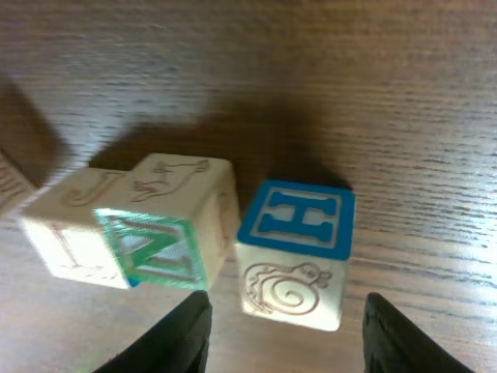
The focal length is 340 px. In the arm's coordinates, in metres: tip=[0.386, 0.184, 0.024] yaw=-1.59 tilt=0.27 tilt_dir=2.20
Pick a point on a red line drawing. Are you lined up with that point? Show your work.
Red line drawing: at (293, 300)
Where the gripper would land: (284, 308)
Offset right in the picture ≈ 0.003 m
Offset up in the picture ≈ 0.004 m
Picture right, in the arm's axes = (cos(yaw), sin(yaw)) = (cos(-1.59), sin(-1.59)) = (-0.019, -1.000)
Picture up, in the arm's axes = (-sin(yaw), cos(yaw)) = (1.000, -0.019)
Move = offset right × picture right + offset up × picture up = 0.003 × (-0.019, -1.000) + 0.004 × (1.000, -0.019) = (0.004, -0.003) m
Goal = tip + move = (0.386, 0.184) + (0.004, -0.003) = (0.390, 0.181) m
Length of the move = √(0.004² + (-0.003)²) = 0.005 m
Lined up (within 0.02 m)? 0.005 < 0.02, so yes
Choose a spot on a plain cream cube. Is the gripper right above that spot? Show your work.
Plain cream cube: at (58, 222)
Where the gripper would land: (284, 308)
Offset right in the picture ≈ -0.067 m
Offset up in the picture ≈ 0.018 m
Picture right, in the arm's axes = (cos(yaw), sin(yaw)) = (cos(-1.59), sin(-1.59)) = (-0.019, -1.000)
Picture up, in the arm's axes = (-sin(yaw), cos(yaw)) = (1.000, -0.019)
Move = offset right × picture right + offset up × picture up = -0.067 × (-0.019, -1.000) + 0.018 × (1.000, -0.019) = (0.019, 0.067) m
Goal = tip + move = (0.386, 0.184) + (0.019, 0.067) = (0.405, 0.251) m
Length of the move = √(0.019² + 0.067²) = 0.070 m
Lined up (within 0.02 m)? 0.070 ≥ 0.02, so no
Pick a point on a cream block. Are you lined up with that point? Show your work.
Cream block: at (167, 213)
Where the gripper would land: (284, 308)
Offset right in the picture ≈ -0.032 m
Offset up in the picture ≈ 0.026 m
Picture right, in the arm's axes = (cos(yaw), sin(yaw)) = (cos(-1.59), sin(-1.59)) = (-0.019, -1.000)
Picture up, in the arm's axes = (-sin(yaw), cos(yaw)) = (1.000, -0.019)
Move = offset right × picture right + offset up × picture up = -0.032 × (-0.019, -1.000) + 0.026 × (1.000, -0.019) = (0.027, 0.032) m
Goal = tip + move = (0.386, 0.184) + (0.027, 0.032) = (0.413, 0.216) m
Length of the move = √(0.027² + 0.032²) = 0.042 m
Lined up (within 0.02 m)? 0.042 ≥ 0.02, so no
